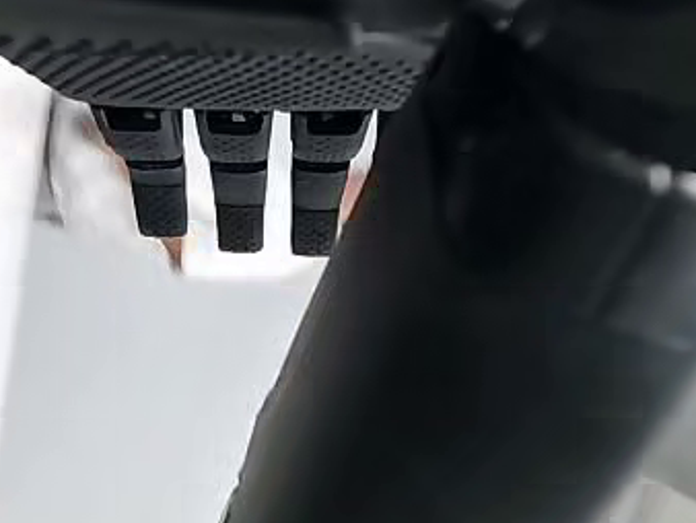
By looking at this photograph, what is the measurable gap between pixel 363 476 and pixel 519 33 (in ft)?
0.135

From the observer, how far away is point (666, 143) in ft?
0.162

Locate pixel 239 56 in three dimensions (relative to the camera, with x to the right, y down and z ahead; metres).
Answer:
(-0.012, -0.023, 0.070)

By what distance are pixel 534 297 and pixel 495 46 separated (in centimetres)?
2.0

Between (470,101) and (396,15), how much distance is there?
1.1 centimetres

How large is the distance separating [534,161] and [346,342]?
0.074 feet

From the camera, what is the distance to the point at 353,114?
0.124 m

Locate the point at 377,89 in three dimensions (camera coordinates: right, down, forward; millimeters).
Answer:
(4, -23, 86)

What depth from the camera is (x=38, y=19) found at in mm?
55

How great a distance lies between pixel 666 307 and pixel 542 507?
0.021 m

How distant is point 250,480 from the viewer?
7.1cm

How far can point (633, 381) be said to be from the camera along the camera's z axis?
5.2 centimetres

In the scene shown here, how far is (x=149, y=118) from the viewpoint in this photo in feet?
0.416

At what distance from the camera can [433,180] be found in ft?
0.169

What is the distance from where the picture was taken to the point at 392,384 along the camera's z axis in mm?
56

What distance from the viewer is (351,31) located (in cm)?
5.9

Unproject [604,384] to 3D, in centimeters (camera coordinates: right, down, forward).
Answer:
(2.1, 1.0, 5.3)
